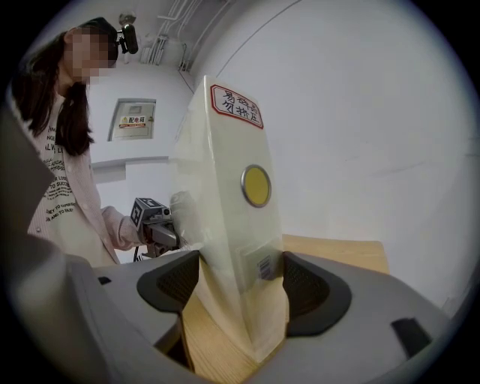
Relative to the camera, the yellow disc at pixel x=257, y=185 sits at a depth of 9.2 centimetres.
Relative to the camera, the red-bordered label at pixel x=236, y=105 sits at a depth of 8.6 centimetres.
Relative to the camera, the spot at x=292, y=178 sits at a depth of 49.2 centimetres.
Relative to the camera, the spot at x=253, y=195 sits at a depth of 8.8 centimetres.
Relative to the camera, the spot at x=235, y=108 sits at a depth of 8.5 centimetres.
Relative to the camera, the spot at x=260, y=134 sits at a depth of 9.8 centimetres.
